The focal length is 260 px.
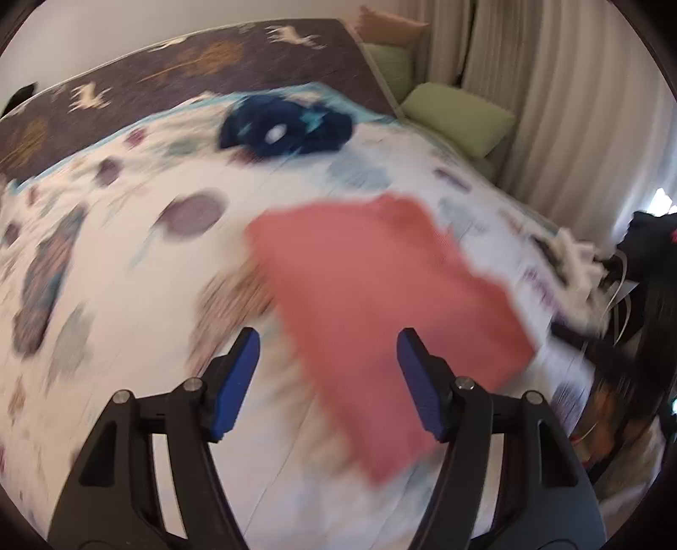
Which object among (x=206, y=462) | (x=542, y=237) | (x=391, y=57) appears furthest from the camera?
(x=391, y=57)

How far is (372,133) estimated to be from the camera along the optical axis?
661 millimetres

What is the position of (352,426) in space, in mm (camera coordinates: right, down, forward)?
(16, 105, 150)

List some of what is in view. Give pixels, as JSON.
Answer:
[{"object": "power strip", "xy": [580, 258]}]

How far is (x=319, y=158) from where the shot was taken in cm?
45.6

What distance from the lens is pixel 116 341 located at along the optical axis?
19.8 centimetres

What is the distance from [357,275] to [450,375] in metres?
0.146

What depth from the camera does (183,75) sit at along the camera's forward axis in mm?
700

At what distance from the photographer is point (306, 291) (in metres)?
0.212

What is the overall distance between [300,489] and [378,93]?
49.04 inches

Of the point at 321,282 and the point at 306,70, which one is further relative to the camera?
the point at 306,70

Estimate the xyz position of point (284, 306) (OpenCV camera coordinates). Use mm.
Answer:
(-37, 32, 216)

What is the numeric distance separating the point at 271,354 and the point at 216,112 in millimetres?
801

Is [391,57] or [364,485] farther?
[391,57]

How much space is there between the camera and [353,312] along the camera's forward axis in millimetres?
198

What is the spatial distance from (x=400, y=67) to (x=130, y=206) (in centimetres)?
137.1

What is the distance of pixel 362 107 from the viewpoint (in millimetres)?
908

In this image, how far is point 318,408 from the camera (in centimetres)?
17.8
